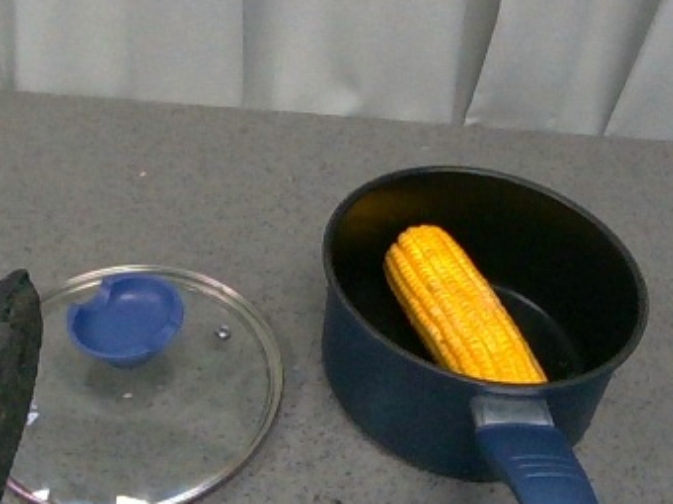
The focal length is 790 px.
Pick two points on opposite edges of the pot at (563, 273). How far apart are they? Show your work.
Physical size ≈ 13.7 cm
Opposite edges: (333, 389), (599, 394)
Apparent size = √((599 − 333)² + (394 − 389)²) = 266 px
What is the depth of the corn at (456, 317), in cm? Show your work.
Physical size ≈ 4.7 cm
Opposite edges: (423, 340), (493, 293)
Apparent size = √((493 − 423)² + (340 − 293)²) = 84 px
Depth = focal length × physical size / apparent size = 790 × 4.7 / 84 = 44.2 cm
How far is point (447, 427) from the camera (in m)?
0.378
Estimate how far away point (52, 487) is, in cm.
38.6
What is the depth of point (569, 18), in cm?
64.0
